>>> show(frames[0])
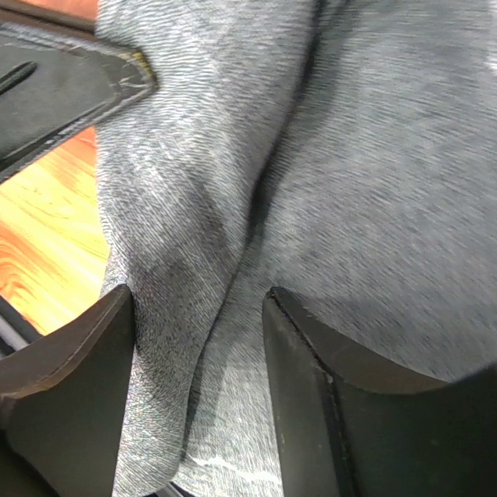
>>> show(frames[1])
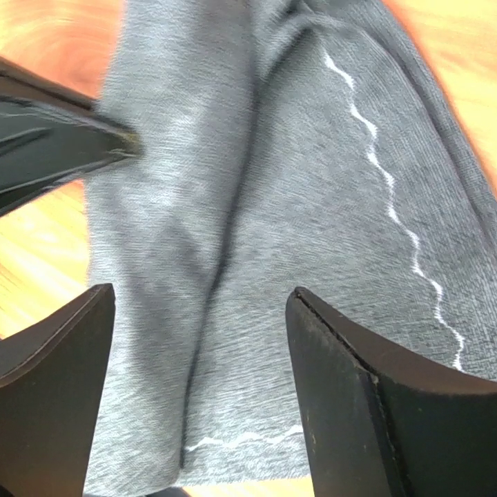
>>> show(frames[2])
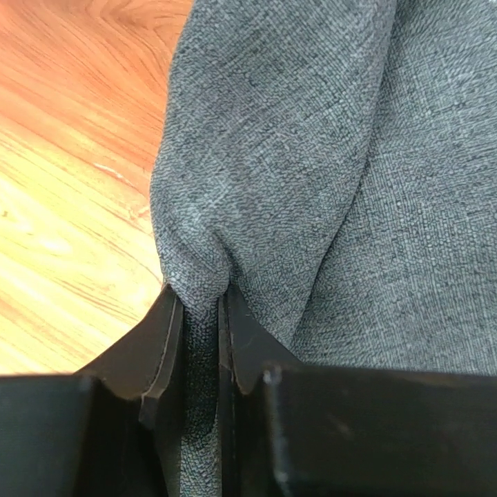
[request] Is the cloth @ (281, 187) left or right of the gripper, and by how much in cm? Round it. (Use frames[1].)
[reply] Seen from the wrist camera, the cloth @ (281, 187) is offset from the fingertips by 4 cm right.
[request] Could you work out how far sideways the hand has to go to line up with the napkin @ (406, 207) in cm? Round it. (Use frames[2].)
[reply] Measured left/right from the fingertips, the napkin @ (406, 207) sits 6 cm right.
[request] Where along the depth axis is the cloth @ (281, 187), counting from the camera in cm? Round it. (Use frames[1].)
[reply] The estimated depth of the cloth @ (281, 187) from the camera is 19 cm.
